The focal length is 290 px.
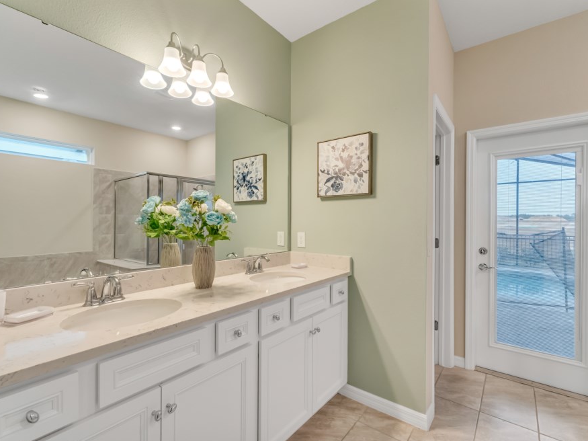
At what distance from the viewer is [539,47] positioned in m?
2.18

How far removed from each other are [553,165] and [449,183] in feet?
2.32

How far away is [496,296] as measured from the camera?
243 cm

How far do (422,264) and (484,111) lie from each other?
155 centimetres

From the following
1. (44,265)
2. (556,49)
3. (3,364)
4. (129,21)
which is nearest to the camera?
(3,364)

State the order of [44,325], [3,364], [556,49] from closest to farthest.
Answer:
[3,364] → [44,325] → [556,49]

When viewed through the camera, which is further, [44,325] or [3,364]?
[44,325]

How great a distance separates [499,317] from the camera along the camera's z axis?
242 centimetres

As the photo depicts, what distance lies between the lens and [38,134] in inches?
45.8

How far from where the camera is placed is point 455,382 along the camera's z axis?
2283 mm

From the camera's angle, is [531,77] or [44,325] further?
[531,77]

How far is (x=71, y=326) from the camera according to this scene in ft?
3.53

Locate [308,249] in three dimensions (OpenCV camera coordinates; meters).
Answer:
(0.11, 0.22, 2.26)

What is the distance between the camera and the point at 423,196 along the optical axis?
1738mm

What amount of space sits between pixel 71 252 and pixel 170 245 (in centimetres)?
42

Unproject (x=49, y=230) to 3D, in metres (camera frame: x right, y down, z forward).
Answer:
(-1.00, 0.04, 1.19)

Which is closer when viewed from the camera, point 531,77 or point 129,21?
point 129,21

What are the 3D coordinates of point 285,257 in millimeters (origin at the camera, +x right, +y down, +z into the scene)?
(-69, 285, 2283)

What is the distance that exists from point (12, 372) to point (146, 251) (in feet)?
2.65

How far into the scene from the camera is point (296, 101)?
2.35 meters

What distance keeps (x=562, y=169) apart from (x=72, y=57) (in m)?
3.10

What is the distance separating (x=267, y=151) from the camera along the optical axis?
7.23 ft

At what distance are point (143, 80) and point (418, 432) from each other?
248 centimetres
